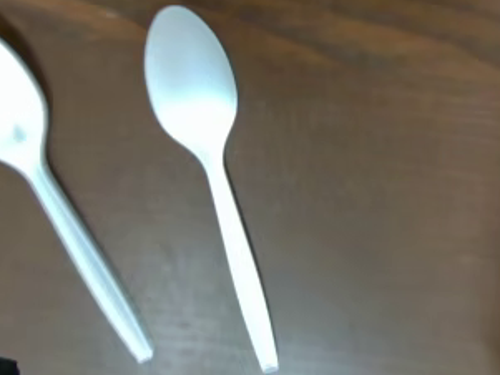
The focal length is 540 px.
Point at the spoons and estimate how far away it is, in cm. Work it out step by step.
Position in the image: (208, 163)
Endpoints: (171, 6), (262, 371)
Apparent size = √((262 - 171)² + (371 - 6)²) = 376 px
Real size ≈ 17.0 cm
Depth = focal length · real size / apparent size = 540 · 17.0 / 376 = 24.4 cm
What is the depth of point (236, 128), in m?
0.237
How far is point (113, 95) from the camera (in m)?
0.233
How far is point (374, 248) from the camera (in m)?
0.248
